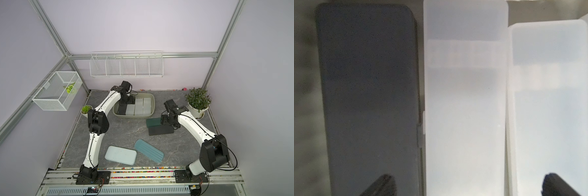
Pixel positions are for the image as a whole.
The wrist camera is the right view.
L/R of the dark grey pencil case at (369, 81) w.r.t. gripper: Left
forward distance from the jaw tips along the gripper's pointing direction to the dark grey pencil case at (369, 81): 5.6 centimeters
